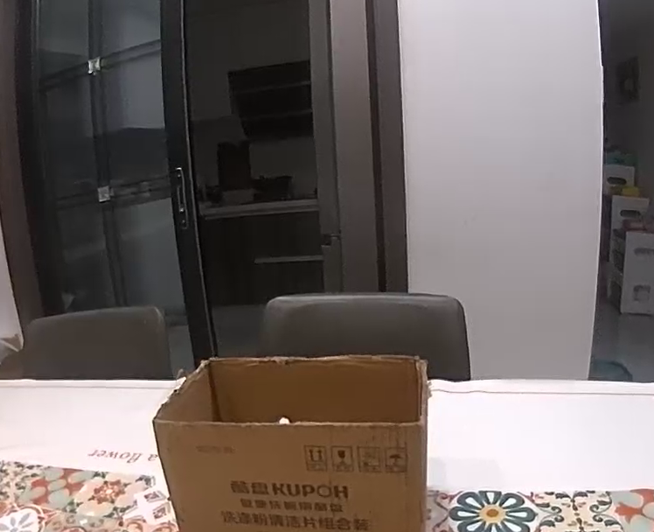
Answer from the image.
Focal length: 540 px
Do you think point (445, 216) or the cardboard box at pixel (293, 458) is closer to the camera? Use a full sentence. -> Comparing point (445, 216) and the cardboard box at pixel (293, 458), the smaller distance from the camera belongs to the cardboard box at pixel (293, 458).
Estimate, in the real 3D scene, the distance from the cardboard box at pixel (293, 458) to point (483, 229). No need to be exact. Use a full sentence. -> The cardboard box at pixel (293, 458) and point (483, 229) are 1.3 m apart.
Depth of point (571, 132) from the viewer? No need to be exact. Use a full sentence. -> Point (571, 132) has a depth from the camera of 1.5 m.
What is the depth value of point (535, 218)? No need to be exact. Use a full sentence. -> In this image, the depth of point (535, 218) is roughly 1.5 m.
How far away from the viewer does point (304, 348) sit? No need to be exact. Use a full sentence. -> From the viewpoint of this photo, point (304, 348) is 0.9 m away.
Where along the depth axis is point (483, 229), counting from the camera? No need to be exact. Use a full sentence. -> Looking through the camera, point (483, 229) is about 1.6 m away.
